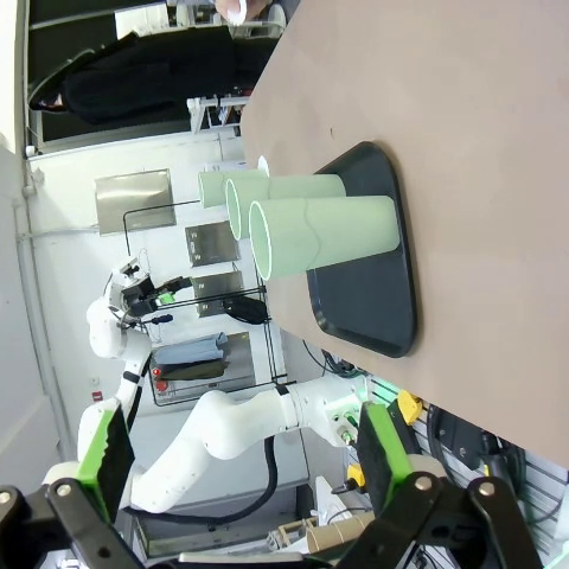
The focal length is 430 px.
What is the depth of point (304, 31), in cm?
58.4
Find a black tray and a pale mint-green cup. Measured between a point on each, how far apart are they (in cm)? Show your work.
Black tray: pixel (363, 296), depth ≈ 58.3 cm
Pale mint-green cup: pixel (299, 234), depth ≈ 42.1 cm
Offset in the image plane ≈ 13.0 cm
Depth offset = 58.3 - 42.1 = 16.2 cm
Distance = sqrt(offset in the image plane^2 + depth offset^2) = sqrt(13.0^2 + 16.2^2) = 20.8 cm
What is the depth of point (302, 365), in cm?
388.6
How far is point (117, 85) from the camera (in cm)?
215.8
